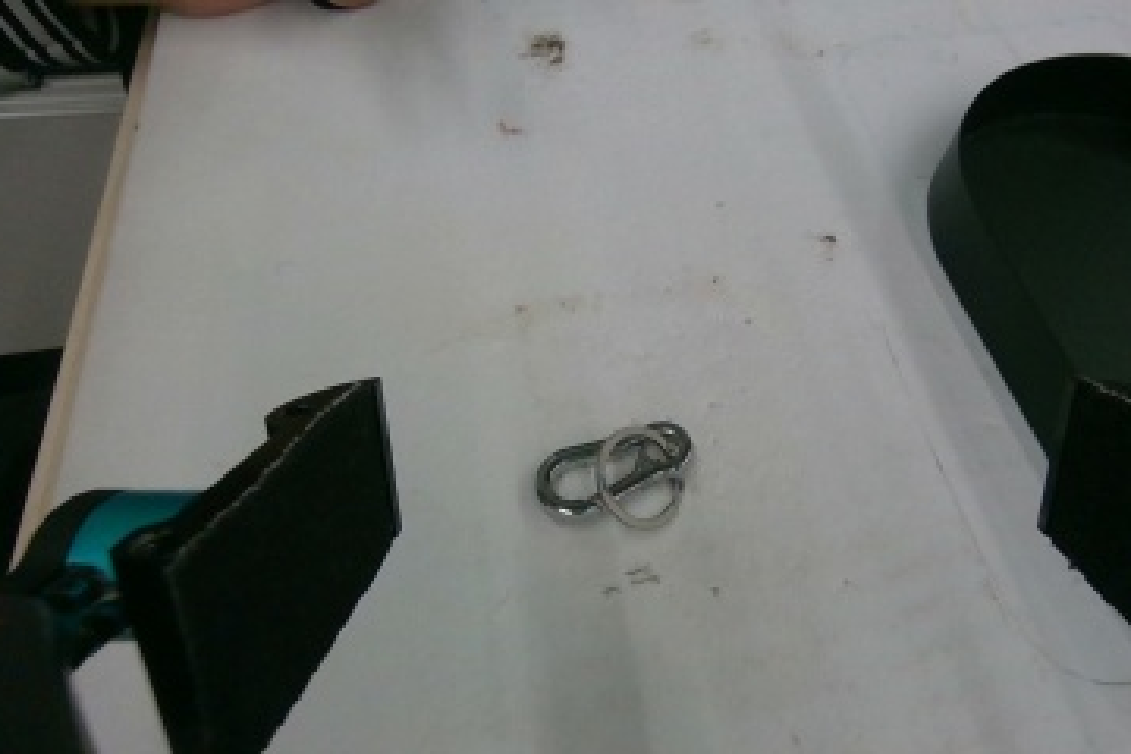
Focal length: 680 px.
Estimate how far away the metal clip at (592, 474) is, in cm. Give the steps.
Real span ≈ 4.2 cm
Opposite edges: (538, 474), (680, 474)
Span in pixels = 680 − 538 = 142 px
Depth = focal length × real span / span in pixels = 680 × 4.2 / 142 = 20.1 cm
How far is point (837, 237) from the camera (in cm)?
26.0
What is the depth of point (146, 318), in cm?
22.7
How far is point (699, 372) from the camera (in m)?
0.228
